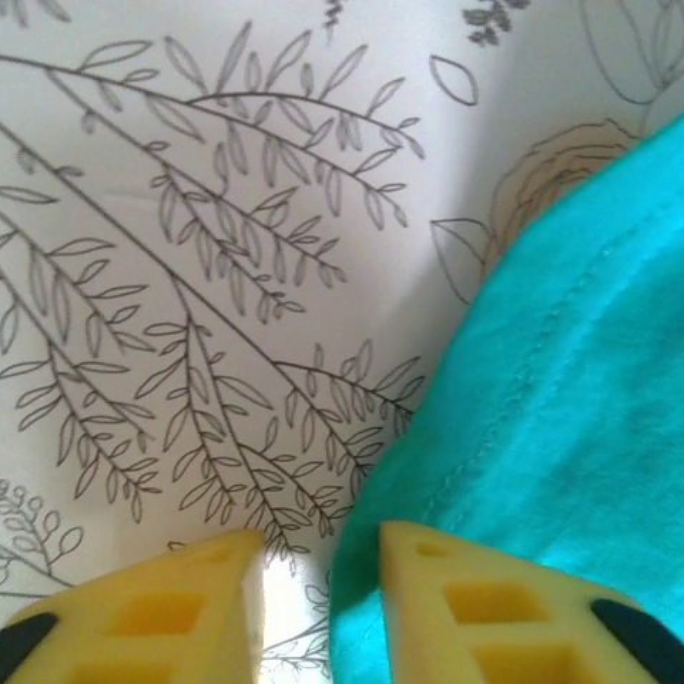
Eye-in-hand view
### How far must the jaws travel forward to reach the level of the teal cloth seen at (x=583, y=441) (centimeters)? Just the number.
1.4

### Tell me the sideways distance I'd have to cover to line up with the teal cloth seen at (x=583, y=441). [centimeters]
right 4.8

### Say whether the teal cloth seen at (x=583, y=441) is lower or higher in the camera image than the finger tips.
higher

